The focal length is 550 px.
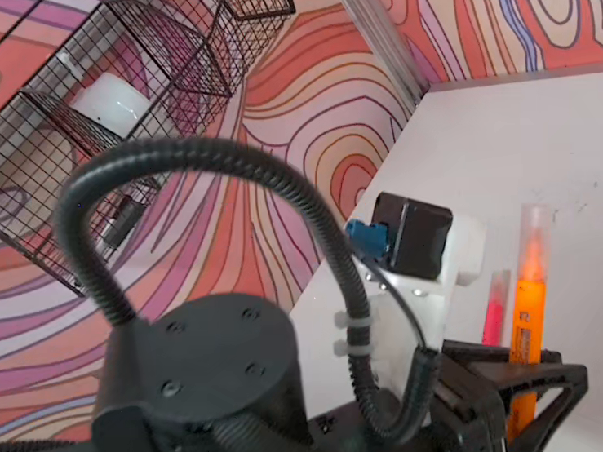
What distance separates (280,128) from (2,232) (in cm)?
36.7

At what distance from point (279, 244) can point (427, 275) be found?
56.8 centimetres

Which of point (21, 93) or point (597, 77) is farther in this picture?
point (597, 77)

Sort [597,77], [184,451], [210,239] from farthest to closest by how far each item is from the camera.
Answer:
[210,239], [597,77], [184,451]

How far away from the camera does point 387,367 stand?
0.228m

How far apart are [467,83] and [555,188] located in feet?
1.031

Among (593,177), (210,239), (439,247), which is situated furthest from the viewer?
(210,239)

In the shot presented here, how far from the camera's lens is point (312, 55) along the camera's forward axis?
79.9 centimetres

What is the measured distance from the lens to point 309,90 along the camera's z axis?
801mm

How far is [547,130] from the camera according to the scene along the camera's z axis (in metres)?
0.627

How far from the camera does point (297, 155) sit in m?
0.798

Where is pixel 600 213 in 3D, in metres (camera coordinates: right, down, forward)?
(0.292, -0.011, 0.507)

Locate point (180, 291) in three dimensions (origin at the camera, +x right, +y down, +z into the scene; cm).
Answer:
(-15.1, 8.0, 71.8)

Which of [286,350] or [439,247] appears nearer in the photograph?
[286,350]

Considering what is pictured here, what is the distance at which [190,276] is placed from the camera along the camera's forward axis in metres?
0.725

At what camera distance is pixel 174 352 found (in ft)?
0.614

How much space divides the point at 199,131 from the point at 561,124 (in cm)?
42.5

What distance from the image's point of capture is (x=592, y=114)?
0.596 m

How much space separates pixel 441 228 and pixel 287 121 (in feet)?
1.888

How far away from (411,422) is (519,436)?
0.292ft

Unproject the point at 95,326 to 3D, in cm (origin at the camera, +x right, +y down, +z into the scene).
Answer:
(-23.5, 11.1, 66.3)

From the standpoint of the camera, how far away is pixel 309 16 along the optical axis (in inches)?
31.17

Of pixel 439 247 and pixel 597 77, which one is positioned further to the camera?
pixel 597 77
